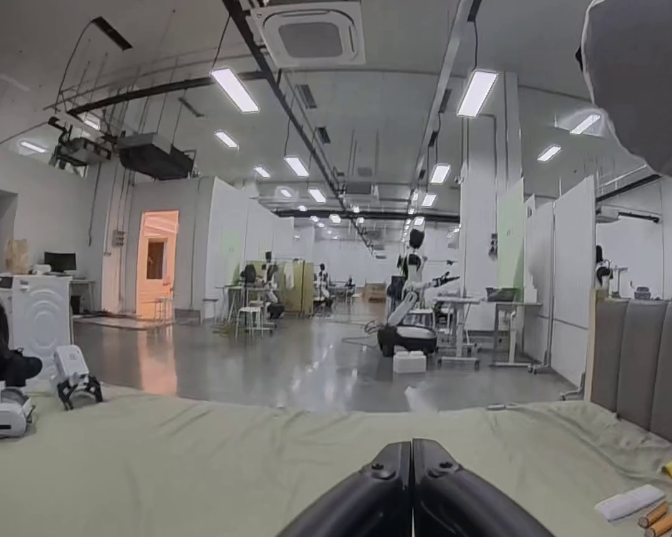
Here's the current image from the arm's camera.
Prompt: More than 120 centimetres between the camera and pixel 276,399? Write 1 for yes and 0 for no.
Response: 1

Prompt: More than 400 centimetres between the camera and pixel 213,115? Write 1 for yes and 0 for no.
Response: 1

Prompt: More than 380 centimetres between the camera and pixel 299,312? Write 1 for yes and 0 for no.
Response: 1

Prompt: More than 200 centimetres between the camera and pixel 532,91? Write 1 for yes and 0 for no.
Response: 1

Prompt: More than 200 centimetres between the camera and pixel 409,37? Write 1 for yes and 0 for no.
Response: 1

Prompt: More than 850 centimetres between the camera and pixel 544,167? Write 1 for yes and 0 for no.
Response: 0

